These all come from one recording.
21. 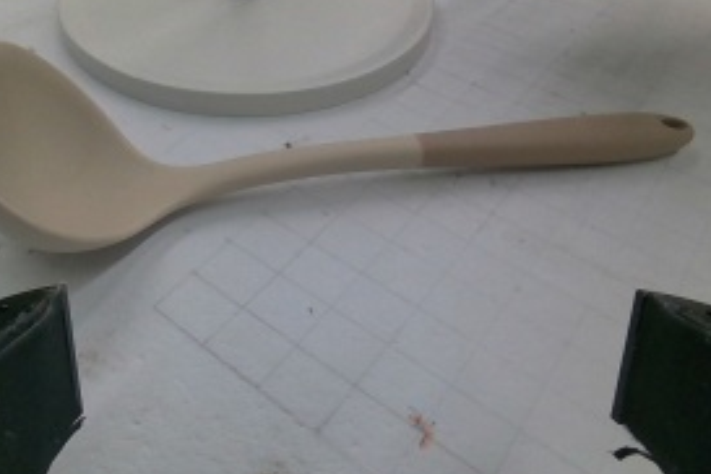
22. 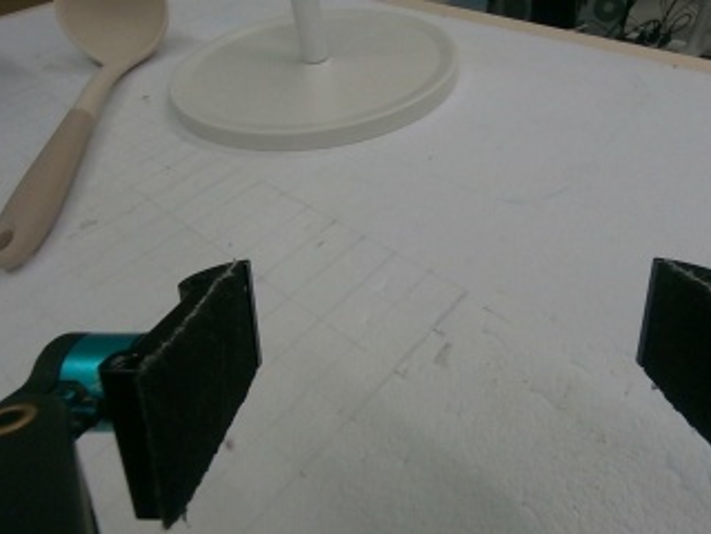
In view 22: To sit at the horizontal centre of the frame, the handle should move right.
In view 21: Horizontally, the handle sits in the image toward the right.
